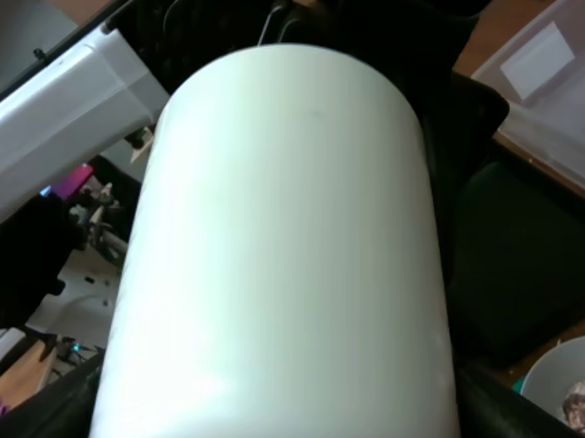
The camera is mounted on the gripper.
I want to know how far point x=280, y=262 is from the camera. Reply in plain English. 6.7 cm.
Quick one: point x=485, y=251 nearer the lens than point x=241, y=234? no
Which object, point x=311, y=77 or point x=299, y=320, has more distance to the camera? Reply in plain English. Point x=311, y=77 is more distant.
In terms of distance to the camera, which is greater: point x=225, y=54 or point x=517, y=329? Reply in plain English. Point x=517, y=329, by depth.
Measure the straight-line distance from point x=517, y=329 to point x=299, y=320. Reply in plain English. Around 44.7 cm.
